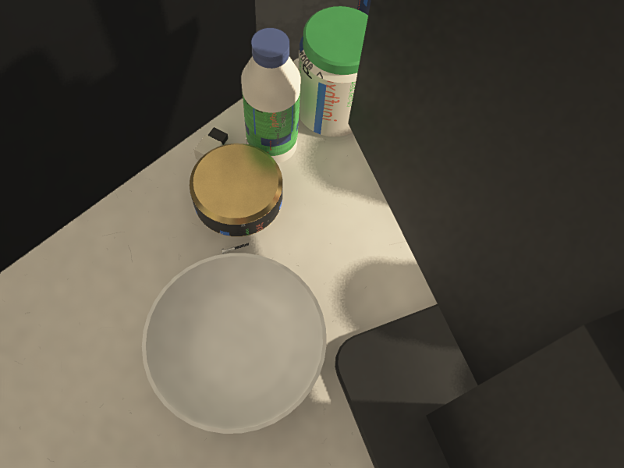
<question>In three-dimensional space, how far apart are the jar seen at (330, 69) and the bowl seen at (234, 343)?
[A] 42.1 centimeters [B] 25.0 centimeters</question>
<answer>B</answer>
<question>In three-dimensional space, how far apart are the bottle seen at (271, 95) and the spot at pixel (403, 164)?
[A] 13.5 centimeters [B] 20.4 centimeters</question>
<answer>A</answer>
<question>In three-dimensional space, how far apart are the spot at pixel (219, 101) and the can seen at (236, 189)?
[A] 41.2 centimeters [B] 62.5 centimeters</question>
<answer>B</answer>
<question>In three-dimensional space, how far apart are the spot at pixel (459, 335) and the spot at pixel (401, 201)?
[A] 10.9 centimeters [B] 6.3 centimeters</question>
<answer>A</answer>
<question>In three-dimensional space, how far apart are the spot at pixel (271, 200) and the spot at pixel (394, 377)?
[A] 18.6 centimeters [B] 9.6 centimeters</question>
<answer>A</answer>
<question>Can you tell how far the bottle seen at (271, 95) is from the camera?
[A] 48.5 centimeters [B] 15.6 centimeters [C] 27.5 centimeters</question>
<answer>A</answer>
